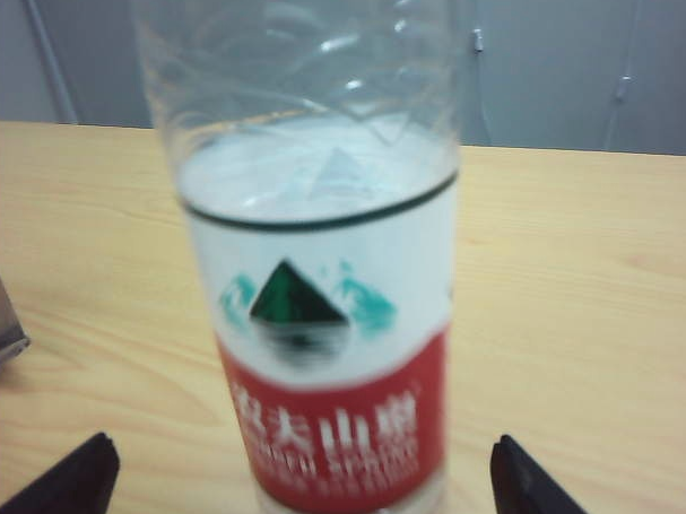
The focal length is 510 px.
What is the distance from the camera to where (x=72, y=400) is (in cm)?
24.4

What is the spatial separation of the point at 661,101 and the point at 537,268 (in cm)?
140.0

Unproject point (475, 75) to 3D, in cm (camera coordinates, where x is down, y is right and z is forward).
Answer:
(-55.9, 40.6, 157.1)

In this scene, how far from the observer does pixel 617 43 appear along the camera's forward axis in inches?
54.50

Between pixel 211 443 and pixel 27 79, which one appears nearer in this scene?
pixel 211 443

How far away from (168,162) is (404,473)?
470 millimetres

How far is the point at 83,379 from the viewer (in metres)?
0.256

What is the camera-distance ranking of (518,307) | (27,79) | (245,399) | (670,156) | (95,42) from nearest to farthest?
1. (245,399)
2. (518,307)
3. (670,156)
4. (95,42)
5. (27,79)

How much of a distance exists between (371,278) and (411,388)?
0.035m

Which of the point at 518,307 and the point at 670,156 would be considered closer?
the point at 518,307

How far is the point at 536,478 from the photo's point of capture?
88mm

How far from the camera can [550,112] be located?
152.7 cm

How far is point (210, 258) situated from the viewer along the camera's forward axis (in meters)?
0.109

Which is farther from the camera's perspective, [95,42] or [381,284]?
[95,42]

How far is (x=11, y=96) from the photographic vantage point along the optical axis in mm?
2162

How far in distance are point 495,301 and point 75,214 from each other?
0.354 m

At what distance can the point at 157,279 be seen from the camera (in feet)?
1.093

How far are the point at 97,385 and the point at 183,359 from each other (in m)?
0.040

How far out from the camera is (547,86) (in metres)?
1.501

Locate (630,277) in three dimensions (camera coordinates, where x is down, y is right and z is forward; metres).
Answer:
(0.011, 0.161, 0.287)

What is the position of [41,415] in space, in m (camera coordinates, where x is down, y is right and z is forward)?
(0.072, -0.137, 0.238)

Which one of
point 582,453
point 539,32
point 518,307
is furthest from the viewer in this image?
point 539,32

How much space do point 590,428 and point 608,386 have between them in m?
0.027
